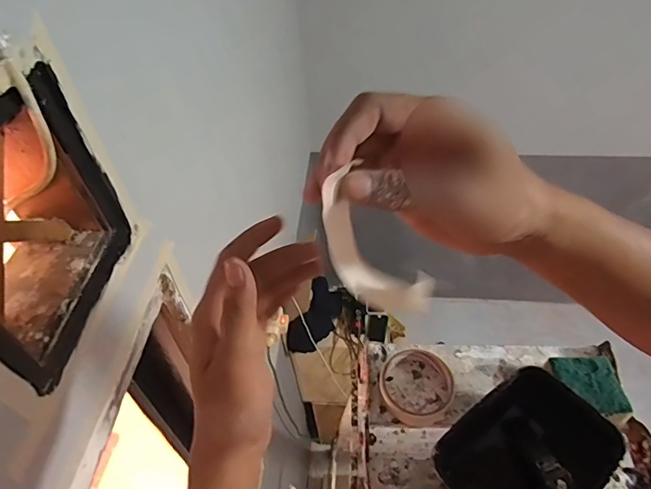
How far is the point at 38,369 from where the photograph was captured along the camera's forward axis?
15.21 inches

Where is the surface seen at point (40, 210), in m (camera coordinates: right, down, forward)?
(-0.304, -0.036, 0.474)

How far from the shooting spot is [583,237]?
11.22 inches

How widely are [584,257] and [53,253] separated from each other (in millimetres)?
491

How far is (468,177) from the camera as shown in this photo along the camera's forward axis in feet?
0.86

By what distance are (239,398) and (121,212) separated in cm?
32.6

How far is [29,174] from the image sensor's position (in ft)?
1.43

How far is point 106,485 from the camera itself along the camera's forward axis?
2072 millimetres

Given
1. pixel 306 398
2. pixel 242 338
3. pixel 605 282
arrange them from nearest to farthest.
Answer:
pixel 242 338 < pixel 605 282 < pixel 306 398

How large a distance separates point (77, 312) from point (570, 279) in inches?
17.20

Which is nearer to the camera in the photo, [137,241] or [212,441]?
[212,441]

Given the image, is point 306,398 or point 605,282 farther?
point 306,398

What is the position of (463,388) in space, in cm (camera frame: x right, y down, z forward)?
(16.5, 17.2, 53.2)

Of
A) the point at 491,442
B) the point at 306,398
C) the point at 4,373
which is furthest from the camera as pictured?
the point at 306,398

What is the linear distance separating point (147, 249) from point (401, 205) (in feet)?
1.37

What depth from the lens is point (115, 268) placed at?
50.2cm

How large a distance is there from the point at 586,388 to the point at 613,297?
221 mm

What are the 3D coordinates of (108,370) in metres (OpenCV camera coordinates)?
(-0.238, 0.138, 0.487)

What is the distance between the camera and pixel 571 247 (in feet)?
0.95

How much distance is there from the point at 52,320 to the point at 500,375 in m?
0.49

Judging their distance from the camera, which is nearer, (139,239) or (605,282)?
(605,282)

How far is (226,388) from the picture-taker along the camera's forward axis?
0.27 m

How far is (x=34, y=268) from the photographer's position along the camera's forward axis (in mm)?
454
